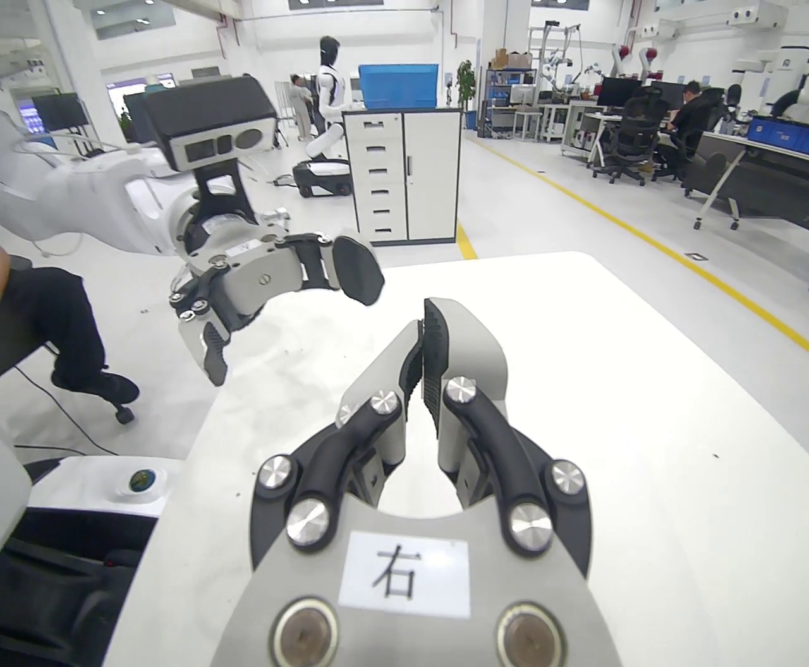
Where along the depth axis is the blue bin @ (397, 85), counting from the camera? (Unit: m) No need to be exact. 1.90 m
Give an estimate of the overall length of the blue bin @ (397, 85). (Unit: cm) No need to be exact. 50 cm
